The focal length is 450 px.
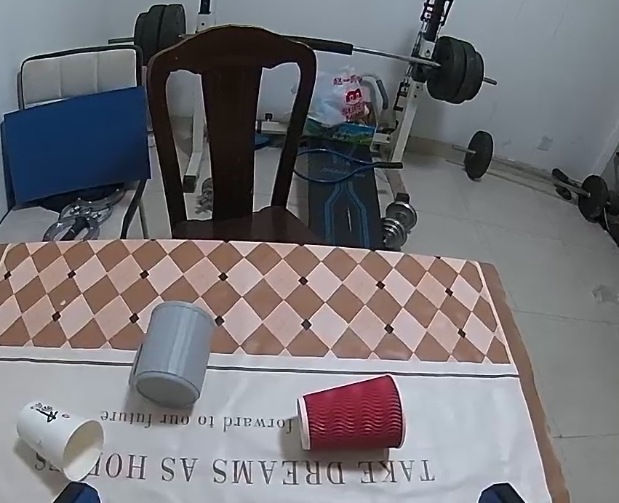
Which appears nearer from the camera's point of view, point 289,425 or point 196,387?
point 196,387

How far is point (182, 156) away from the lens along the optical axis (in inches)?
89.03

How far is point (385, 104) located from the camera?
91.92 inches

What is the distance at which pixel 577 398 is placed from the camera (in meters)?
1.475

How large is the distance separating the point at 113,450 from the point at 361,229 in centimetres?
144.5

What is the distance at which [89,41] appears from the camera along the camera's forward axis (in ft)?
5.599

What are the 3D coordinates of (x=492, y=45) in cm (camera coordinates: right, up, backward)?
(97.5, 117.8, -213.1)

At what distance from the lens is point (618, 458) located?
129.5cm

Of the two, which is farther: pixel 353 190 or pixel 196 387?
pixel 353 190

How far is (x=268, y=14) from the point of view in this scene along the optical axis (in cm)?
199.3

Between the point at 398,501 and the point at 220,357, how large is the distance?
11.29 inches

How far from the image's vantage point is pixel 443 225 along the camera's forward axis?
210.6 centimetres

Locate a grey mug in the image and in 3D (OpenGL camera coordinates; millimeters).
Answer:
(174,353), at (-147, -107, -462)

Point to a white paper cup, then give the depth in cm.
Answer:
[59, 439], 37.7 cm

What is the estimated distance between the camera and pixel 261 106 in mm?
2303

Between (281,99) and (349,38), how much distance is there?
48.2 centimetres

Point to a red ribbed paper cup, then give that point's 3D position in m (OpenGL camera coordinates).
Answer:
(350,413), at (0.044, -0.169, -0.448)

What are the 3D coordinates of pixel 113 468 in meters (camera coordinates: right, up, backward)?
(-0.222, -0.234, -0.424)

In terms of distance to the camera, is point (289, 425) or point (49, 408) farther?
point (289, 425)

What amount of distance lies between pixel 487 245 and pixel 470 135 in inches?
33.05
